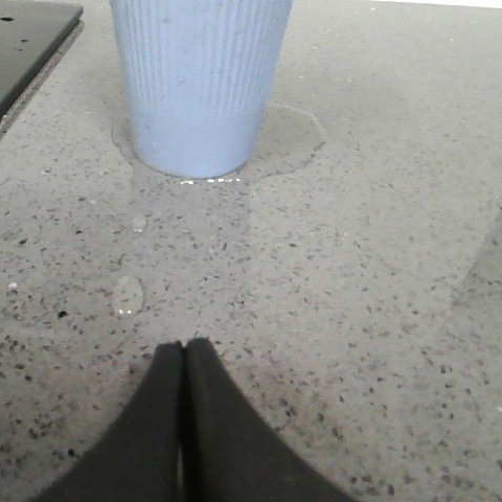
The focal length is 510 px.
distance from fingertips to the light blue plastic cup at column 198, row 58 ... 4.5 inches
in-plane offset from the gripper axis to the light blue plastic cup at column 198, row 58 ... right: 0.2 inches and up: 2.7 inches
